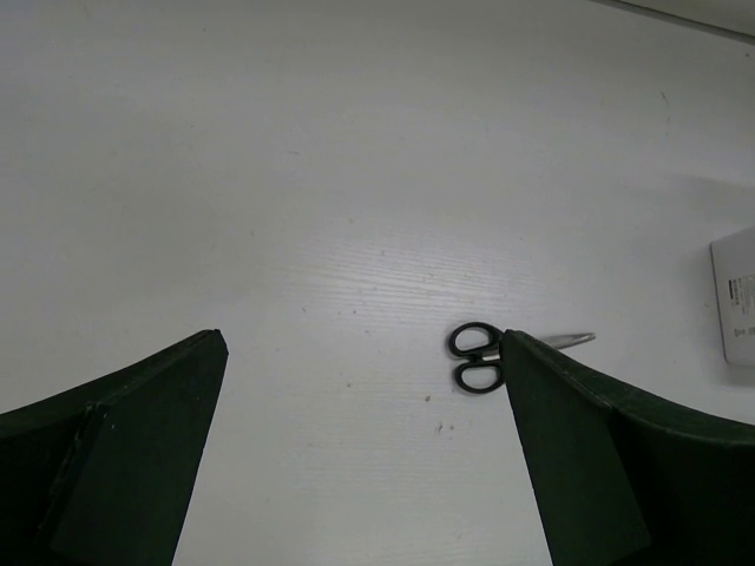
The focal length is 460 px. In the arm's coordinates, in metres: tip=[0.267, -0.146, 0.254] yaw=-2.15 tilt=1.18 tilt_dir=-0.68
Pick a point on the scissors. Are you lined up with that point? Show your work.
Scissors: pixel (488, 354)
Going straight down, the gripper lands at: (301, 390)
Gap right in the image ≈ 0.167 m
Gap up in the image ≈ 0.033 m
Image right, in the arm's axes = (cos(yaw), sin(yaw)) = (cos(-2.15), sin(-2.15)) = (-0.547, -0.837)
Image up, in the arm's axes = (-sin(yaw), cos(yaw)) = (0.837, -0.547)
Move = gap right × image right + gap up × image up = 0.167 × (-0.547, -0.837) + 0.033 × (0.837, -0.547) = (-0.064, -0.158) m
Target = tip + move = (0.267, -0.146) + (-0.064, -0.158) = (0.203, -0.304) m
Distance to move = √((-0.064)² + (-0.158)²) = 0.170 m
Lined up (within 0.02 m)? 0.170 ≥ 0.02, so no
